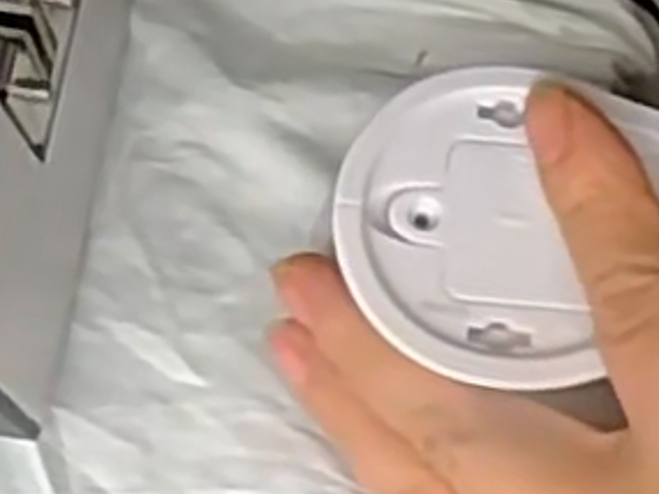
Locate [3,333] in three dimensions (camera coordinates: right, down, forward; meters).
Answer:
(-0.071, 0.019, 0.330)

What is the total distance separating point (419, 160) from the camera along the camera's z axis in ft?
0.94

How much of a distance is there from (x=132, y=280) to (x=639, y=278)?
0.397ft

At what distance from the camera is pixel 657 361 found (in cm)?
25.6

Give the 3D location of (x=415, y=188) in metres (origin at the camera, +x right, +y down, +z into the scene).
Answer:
(0.016, -0.011, 0.284)

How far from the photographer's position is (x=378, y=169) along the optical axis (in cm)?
28.1

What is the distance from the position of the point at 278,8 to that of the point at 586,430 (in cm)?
13.5

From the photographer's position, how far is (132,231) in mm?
337

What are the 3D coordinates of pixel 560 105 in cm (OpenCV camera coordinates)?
(4.3, -2.7, 28.0)

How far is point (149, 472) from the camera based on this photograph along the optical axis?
0.32 m

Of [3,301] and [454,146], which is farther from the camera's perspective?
[3,301]

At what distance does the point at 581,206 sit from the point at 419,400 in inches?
1.83

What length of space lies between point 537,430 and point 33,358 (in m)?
0.12

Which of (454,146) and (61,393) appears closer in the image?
(454,146)

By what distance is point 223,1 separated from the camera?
1.159ft

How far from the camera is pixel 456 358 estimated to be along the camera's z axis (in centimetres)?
27.2

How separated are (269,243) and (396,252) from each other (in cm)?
6.3

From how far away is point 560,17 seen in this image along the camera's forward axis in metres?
0.34

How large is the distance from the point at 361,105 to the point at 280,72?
21mm

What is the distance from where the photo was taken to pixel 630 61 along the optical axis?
346 millimetres
